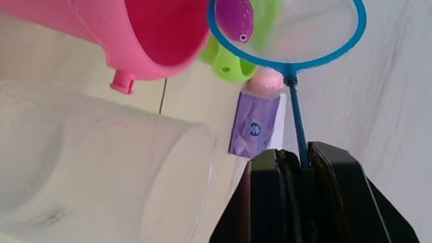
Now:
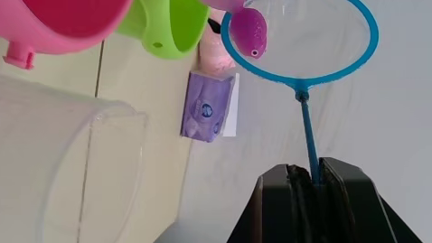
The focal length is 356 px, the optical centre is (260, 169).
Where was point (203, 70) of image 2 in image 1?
[253, 89]
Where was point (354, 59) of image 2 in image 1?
moved
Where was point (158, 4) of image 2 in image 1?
hidden
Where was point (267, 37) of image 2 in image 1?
moved
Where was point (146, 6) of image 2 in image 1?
hidden
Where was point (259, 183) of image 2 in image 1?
on the gripper
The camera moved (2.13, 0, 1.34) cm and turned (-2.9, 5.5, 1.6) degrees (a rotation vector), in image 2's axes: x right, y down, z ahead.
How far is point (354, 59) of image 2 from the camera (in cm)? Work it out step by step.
Match in image 1: it moved, so can't triangulate
Depth ≈ 17.1 cm
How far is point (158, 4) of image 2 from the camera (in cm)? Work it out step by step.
Match in image 1: hidden, so can't triangulate
Depth ≈ 24.6 cm
